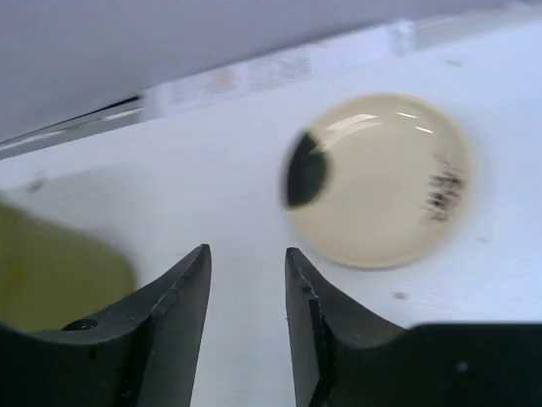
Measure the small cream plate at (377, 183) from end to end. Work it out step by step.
Real span ≈ 14.8 cm
Endpoints: (286, 181), (470, 181)
Span in pixels = 470 − 286 = 184 px
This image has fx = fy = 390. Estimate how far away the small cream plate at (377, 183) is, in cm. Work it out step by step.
Distance = focal length × real span ÷ span in pixels = 390 × 14.8 ÷ 184 = 31.4 cm
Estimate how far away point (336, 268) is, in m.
0.320
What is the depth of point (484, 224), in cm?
28.6
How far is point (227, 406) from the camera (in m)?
0.313
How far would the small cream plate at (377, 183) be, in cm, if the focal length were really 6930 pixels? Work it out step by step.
Distance = focal length × real span ÷ span in pixels = 6930 × 14.8 ÷ 184 = 557.4 cm
